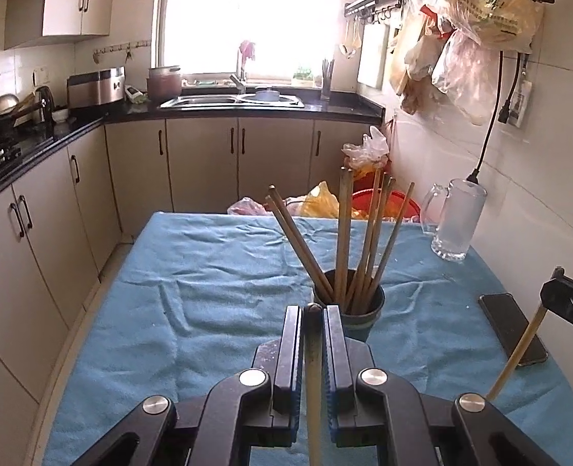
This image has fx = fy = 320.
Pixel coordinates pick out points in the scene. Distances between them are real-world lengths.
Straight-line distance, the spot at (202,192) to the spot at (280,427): 1646 mm.
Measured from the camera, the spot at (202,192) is 1629 mm away.
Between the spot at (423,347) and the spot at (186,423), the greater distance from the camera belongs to the spot at (423,347).
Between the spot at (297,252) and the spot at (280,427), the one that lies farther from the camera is the spot at (297,252).
